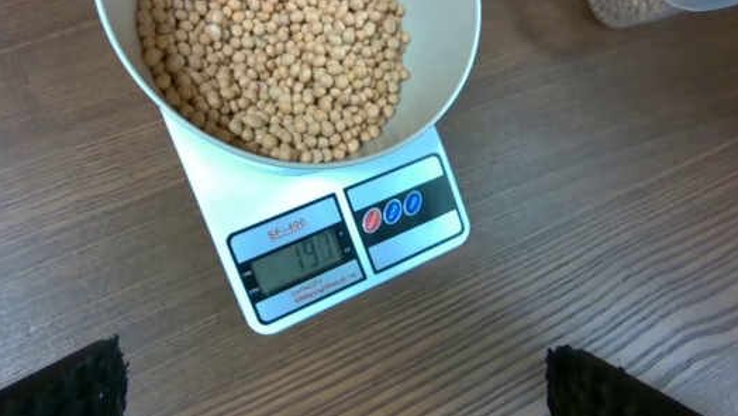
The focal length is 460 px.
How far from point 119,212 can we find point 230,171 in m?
0.067

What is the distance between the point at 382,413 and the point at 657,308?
23.0 cm

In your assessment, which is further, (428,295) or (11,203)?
(428,295)

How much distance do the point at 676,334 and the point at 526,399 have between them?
0.463 feet

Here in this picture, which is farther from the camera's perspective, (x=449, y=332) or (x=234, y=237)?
(x=449, y=332)

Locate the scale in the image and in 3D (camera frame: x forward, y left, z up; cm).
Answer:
(410, 227), at (28.6, -2.5, -1.2)

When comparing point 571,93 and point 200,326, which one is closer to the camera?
point 200,326

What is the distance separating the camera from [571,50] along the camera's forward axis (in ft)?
1.185

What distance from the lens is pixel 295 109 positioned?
0.745 ft

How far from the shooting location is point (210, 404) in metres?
0.255

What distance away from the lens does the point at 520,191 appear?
0.332 m

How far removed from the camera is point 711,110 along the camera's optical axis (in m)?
0.399

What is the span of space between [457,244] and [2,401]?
10.14 inches

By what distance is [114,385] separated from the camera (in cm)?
9.0

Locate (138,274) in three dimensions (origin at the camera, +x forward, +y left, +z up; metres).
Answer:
(0.251, 0.130, -0.037)

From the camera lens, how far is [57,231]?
240 mm

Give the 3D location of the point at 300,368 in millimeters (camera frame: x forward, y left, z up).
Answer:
(272, 41, -96)

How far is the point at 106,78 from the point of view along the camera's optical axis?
0.257 meters
